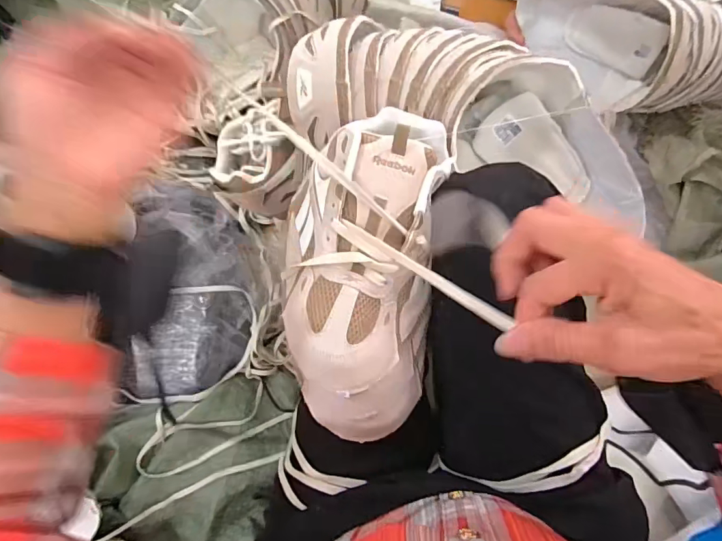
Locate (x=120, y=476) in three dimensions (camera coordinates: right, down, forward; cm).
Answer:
(-33.8, 29.1, 63.2)

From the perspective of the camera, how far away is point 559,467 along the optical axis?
1.140ft

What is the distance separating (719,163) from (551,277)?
25.71 inches

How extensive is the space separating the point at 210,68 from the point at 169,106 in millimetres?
582

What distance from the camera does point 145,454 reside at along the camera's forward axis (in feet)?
2.131

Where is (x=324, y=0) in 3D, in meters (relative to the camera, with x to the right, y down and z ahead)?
(-0.059, -0.436, 0.719)

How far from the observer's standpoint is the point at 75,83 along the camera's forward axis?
0.252 metres

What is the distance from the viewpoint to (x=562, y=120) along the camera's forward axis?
44.7 centimetres

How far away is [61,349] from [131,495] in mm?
472

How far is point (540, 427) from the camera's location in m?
0.399

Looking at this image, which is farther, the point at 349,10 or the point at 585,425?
the point at 349,10

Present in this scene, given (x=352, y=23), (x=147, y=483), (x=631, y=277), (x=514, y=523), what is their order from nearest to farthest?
(x=631, y=277) → (x=514, y=523) → (x=352, y=23) → (x=147, y=483)

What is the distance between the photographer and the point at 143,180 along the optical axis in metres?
0.769

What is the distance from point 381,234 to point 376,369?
0.104 m

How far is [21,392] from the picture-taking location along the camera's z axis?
24.9 cm

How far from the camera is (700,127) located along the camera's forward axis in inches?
26.76

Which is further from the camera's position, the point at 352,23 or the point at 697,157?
the point at 697,157

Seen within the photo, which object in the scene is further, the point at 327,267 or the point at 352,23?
the point at 352,23

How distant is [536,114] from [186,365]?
58.4cm

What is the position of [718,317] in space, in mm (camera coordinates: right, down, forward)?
(155, 20, 190)

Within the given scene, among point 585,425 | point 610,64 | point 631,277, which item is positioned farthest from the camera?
point 610,64

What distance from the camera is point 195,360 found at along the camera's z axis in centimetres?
68.7

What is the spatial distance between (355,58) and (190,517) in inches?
25.61
